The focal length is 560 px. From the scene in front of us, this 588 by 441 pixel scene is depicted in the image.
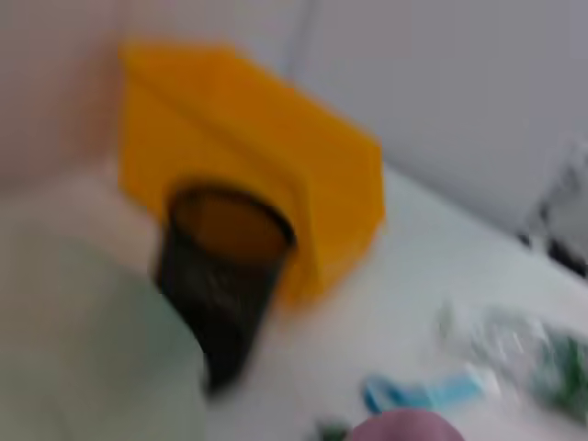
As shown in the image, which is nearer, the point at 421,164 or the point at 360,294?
the point at 360,294

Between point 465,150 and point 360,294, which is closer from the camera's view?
point 360,294

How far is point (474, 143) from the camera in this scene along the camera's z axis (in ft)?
2.087

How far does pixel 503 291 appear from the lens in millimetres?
523

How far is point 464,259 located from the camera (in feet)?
1.804

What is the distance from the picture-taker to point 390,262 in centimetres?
50.6

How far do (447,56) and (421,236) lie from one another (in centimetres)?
20.3

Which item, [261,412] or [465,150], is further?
[465,150]

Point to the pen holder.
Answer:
(220,275)

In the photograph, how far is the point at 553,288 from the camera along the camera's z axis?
1.873 ft

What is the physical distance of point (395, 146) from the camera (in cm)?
68.4

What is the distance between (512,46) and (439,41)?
0.243ft

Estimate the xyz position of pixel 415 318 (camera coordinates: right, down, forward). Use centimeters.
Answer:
(10.3, 7.7, 45.2)

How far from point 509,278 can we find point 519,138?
16.4 cm

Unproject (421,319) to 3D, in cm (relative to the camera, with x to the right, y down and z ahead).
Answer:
(10.7, 7.8, 45.3)

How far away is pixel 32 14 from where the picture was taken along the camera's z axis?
0.324m

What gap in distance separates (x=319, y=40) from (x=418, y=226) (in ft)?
0.825

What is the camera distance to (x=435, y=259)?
53.4cm
